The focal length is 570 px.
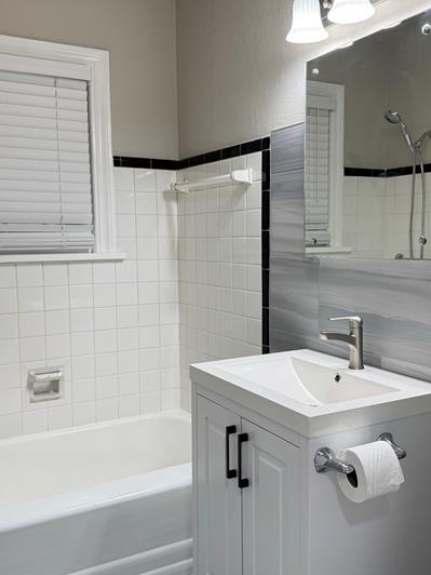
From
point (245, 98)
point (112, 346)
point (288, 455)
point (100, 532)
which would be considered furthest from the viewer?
point (112, 346)

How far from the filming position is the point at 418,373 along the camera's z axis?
168cm

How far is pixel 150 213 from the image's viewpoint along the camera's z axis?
2.99m

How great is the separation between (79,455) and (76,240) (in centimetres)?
106

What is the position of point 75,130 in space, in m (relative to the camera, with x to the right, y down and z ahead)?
(-0.68, -0.76, 2.78)

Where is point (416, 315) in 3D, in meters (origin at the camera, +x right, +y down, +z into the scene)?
(0.59, 0.08, 1.67)

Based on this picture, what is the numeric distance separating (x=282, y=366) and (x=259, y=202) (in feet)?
2.45

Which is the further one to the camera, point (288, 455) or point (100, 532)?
point (100, 532)

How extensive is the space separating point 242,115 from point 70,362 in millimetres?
1445

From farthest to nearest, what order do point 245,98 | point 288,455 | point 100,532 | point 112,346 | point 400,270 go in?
point 112,346 → point 245,98 → point 100,532 → point 400,270 → point 288,455

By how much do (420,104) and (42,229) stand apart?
182 centimetres

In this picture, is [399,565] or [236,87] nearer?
[399,565]

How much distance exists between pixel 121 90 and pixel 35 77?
422 mm

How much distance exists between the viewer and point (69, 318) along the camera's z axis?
9.26ft

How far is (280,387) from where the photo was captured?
1.93m

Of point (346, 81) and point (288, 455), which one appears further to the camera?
point (346, 81)

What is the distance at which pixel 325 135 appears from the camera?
197 cm

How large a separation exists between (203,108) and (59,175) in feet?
2.52

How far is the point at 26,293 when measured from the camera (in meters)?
2.71

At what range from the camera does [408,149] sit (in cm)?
165

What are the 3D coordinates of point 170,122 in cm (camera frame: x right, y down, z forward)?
(-24, -87, 302)

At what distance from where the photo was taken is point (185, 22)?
2.90 meters

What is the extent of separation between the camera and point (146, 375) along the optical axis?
3050mm
